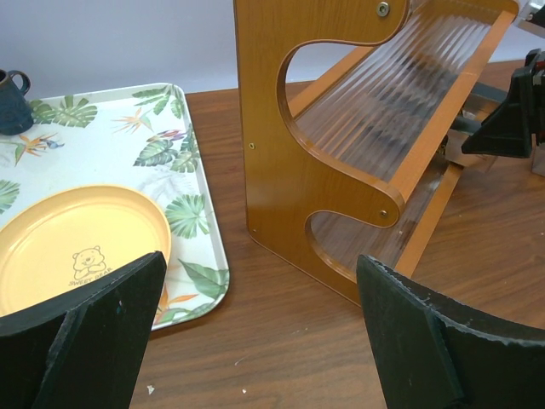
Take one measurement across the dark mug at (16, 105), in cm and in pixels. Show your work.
Physical size: about 9.5 cm
Edge pixels: (16, 71), (16, 134)
Size in the image = 134 - 71 = 63 px
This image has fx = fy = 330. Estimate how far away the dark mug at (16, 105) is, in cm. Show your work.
Depth = focal length * physical size / size in the image = 330 * 9.5 / 63 = 49.8 cm
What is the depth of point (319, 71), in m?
0.68
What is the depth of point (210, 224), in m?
0.42
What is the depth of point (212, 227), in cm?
41.2
